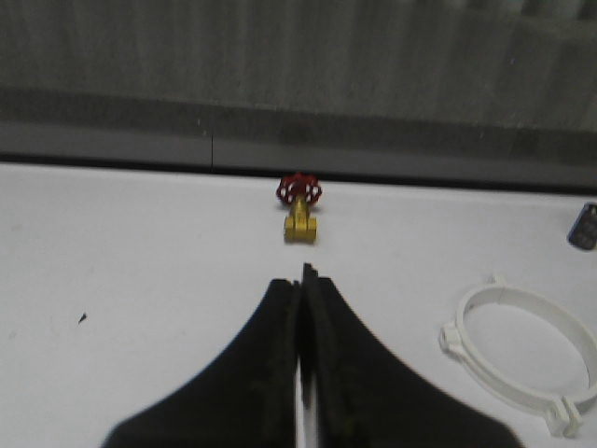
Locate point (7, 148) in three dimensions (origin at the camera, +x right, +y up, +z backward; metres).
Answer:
(-0.351, 0.066, -0.556)

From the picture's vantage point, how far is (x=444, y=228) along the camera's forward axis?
0.536 metres

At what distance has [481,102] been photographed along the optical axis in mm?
538

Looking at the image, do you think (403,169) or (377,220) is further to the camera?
(403,169)

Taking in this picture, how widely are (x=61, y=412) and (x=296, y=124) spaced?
0.365 meters

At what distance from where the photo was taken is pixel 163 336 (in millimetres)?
376

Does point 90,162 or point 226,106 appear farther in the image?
point 90,162

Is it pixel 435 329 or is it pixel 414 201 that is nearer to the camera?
pixel 435 329

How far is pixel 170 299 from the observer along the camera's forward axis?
0.409 m

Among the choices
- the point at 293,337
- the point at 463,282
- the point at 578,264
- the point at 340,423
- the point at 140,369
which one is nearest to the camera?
the point at 340,423

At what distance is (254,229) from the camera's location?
0.502 metres

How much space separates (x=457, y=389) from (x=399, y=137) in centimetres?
30.0

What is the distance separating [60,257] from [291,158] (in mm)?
281

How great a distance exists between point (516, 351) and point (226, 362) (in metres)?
0.392

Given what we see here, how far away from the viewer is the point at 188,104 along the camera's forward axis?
521 millimetres

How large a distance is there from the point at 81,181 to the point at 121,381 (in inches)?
11.15

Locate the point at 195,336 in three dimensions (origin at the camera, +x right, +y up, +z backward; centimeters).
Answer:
(-8.6, -11.0, -37.9)

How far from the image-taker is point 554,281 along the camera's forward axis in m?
0.479

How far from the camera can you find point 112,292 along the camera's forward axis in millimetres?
409

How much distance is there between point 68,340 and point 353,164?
14.63 inches

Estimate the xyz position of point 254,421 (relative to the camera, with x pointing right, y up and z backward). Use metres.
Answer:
(-0.006, -0.028, -0.060)

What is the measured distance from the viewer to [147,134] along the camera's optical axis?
0.547 metres

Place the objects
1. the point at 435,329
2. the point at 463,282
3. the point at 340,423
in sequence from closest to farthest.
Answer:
the point at 340,423 → the point at 435,329 → the point at 463,282
